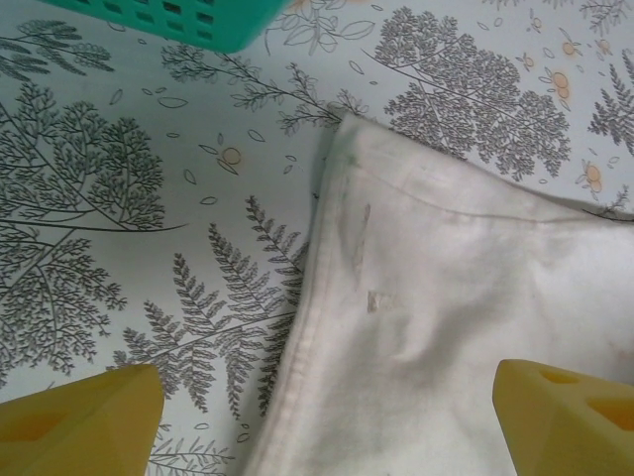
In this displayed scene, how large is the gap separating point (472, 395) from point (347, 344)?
0.230ft

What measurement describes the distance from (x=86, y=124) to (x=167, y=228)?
50 millimetres

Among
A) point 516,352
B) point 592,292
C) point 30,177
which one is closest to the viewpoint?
point 30,177

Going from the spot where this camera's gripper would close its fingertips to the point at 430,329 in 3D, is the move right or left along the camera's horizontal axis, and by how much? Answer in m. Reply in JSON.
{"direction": "right", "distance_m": 0.050}

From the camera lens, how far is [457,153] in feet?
0.657

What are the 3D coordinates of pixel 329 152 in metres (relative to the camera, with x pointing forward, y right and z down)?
(0.178, 0.004, -0.040)

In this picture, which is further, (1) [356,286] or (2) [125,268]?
(1) [356,286]

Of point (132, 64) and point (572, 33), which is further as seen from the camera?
point (572, 33)

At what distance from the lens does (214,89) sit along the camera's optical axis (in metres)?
0.164

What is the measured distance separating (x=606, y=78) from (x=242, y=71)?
23.2cm

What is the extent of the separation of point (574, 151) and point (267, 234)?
19.1 cm

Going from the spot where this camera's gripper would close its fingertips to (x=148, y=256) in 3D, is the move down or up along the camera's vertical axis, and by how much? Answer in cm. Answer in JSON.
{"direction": "up", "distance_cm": 2.8}

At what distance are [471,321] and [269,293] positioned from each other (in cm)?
10.2

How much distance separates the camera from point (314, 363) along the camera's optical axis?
0.163m

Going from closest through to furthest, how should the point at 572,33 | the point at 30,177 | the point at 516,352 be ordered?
the point at 30,177 < the point at 516,352 < the point at 572,33

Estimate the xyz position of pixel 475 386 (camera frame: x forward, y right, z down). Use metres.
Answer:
(0.186, 0.075, 0.072)

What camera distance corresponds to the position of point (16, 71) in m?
0.142

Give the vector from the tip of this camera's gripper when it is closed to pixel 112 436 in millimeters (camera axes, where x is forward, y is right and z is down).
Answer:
(-19, -42, 4)

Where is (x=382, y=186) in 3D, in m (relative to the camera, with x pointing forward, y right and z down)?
(0.184, 0.030, -0.025)

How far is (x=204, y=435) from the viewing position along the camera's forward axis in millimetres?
147

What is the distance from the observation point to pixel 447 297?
0.188m

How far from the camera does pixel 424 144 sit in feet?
0.638

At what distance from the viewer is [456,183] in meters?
0.198

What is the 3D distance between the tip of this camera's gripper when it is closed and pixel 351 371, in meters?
0.079

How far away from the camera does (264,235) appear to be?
16.4 cm

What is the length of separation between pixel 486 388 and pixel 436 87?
0.154m
